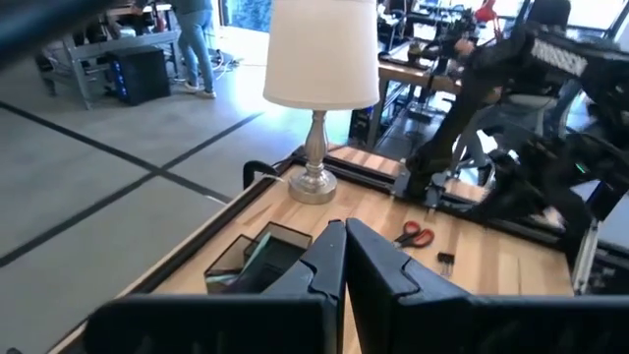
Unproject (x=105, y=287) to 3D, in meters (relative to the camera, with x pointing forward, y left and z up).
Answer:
(1.493, 1.000, -0.511)

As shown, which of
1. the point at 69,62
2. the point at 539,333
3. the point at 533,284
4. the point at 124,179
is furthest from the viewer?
the point at 69,62

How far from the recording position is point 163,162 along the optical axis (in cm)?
239.7

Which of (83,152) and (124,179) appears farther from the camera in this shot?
(83,152)

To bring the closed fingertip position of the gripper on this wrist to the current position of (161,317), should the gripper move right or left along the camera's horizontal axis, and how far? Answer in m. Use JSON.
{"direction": "left", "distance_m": 0.027}

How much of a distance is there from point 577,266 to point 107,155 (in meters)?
2.78

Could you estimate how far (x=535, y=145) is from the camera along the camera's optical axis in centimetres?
41.3

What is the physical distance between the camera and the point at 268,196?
0.83 m

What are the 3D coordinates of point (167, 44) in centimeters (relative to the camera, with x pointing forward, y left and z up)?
(348.1, 164.3, 148.9)

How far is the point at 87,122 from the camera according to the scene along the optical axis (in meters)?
2.79

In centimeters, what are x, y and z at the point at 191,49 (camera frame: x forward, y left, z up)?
(336.3, 133.3, 138.3)

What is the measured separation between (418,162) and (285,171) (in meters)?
0.37

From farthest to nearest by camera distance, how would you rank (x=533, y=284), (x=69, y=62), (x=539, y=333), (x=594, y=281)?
(x=69, y=62) > (x=594, y=281) > (x=533, y=284) > (x=539, y=333)

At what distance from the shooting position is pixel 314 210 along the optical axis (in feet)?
2.62

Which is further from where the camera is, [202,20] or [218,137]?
[202,20]

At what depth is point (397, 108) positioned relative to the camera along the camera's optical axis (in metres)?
3.26

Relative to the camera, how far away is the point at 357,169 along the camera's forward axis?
952mm

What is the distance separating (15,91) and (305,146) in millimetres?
3879

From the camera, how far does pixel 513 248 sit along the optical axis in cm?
74.5

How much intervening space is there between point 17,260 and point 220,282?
173.4 cm

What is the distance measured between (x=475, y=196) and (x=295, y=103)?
59.4 cm

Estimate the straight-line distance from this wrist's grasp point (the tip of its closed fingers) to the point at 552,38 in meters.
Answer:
0.54

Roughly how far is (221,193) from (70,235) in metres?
0.86

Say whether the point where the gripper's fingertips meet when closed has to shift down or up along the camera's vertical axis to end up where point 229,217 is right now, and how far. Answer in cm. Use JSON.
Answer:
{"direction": "down", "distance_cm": 7.0}

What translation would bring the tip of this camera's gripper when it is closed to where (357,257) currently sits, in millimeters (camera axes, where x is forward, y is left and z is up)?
(-27, 0, -1)

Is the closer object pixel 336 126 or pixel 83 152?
pixel 83 152

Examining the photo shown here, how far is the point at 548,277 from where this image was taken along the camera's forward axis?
0.68 meters
